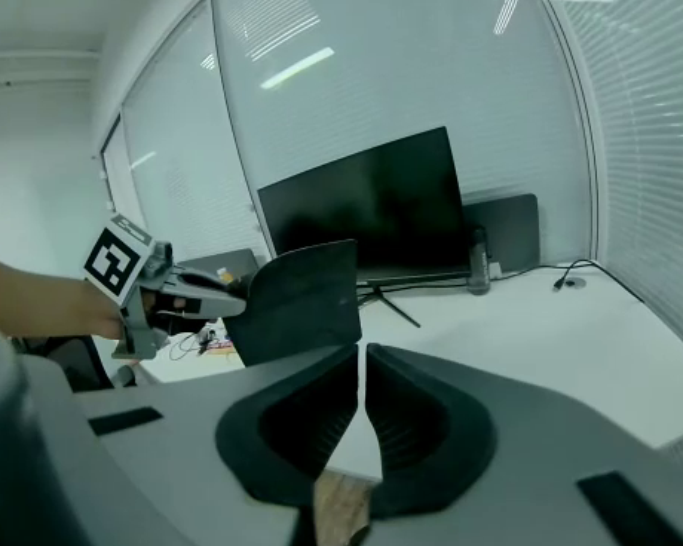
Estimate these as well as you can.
* **camera range to the surface at 496,147:** 491 mm
* **distance the surface at 532,162 to the surface at 456,166:** 231 mm
* **the surface at 505,244 depth from viewpoint:** 557 mm
